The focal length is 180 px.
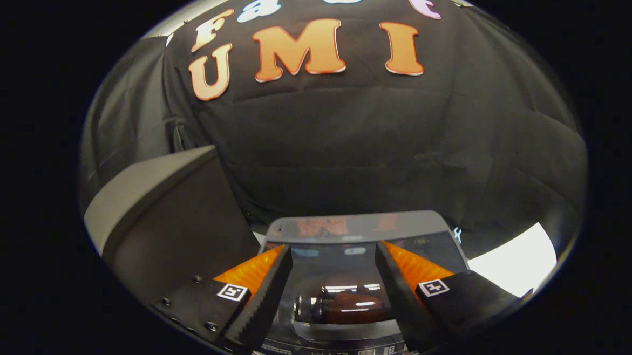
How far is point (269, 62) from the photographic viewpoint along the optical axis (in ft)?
1.875

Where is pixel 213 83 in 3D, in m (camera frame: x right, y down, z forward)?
(-0.537, -0.545, 0.667)

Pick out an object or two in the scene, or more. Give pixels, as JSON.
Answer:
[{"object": "top-loading washing machine", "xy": [359, 349]}, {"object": "grey slanted panel", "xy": [160, 204]}]

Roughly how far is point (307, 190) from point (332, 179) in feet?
0.509

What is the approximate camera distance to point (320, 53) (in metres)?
0.520

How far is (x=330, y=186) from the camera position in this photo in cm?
85.5

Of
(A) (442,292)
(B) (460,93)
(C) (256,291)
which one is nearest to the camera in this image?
(A) (442,292)

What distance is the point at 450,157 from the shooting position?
638mm

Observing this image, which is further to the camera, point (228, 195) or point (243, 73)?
point (243, 73)

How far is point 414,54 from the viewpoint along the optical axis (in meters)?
0.439

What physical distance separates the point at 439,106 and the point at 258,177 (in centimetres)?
97.2

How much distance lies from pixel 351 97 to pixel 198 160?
1.949ft

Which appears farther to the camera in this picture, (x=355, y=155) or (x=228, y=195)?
(x=355, y=155)

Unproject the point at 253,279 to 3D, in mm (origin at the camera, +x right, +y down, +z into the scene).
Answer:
(-41, 73, 89)

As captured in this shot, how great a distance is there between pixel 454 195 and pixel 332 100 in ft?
2.675

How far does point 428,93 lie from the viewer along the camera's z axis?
20.35 inches

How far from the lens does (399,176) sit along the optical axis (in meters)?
0.744

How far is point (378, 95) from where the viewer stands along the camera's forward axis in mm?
575
